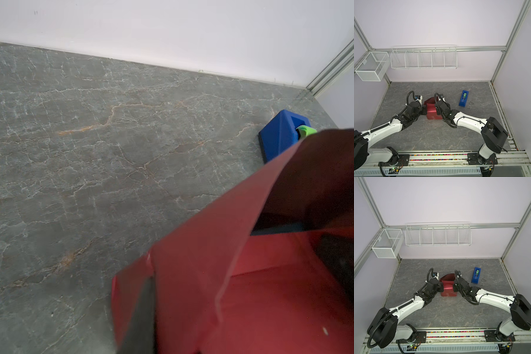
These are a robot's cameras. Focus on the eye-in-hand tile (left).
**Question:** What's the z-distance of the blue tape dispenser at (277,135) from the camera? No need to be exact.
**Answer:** 371 millimeters

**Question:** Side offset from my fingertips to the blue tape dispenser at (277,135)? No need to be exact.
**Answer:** right 233 millimeters

